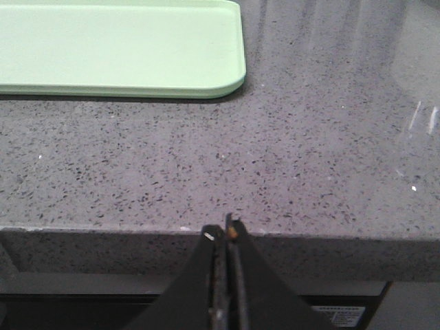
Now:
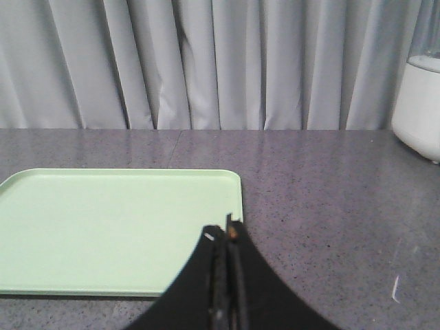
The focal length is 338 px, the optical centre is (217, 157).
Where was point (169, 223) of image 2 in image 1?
[150, 43]
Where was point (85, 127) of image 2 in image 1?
out of view
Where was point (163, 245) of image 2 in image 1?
[143, 59]
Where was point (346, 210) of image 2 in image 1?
[369, 35]
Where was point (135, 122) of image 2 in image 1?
out of view
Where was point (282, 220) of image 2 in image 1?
[291, 44]
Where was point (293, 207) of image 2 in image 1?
[305, 33]
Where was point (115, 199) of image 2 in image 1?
[83, 22]
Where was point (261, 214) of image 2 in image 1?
[265, 38]
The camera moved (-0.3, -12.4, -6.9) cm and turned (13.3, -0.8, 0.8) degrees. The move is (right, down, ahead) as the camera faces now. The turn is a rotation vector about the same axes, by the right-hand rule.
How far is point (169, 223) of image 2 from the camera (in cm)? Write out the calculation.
Match in image 1: (150, 43)
Lens distortion: small
Without the rotation = (150, 43) rotated by (-13.3, 0.8, -0.8) degrees = (157, 126)
Parallax in y = 126 − 223 = -97 px
Pixels from centre = 126 − 157 = -31 px
Depth = (focal length × move down − pixels from centre × move ahead) / parallax = (338 × (-12.4) − (-31) × (-6.9)) / (-97) = (-4191.2 − 213.9) / (-97) = -4405.1 / (-97) = 45.4 cm
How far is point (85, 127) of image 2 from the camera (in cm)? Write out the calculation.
Match in image 1: out of view, so can't triangulate
Depth ≈ 81.8 cm
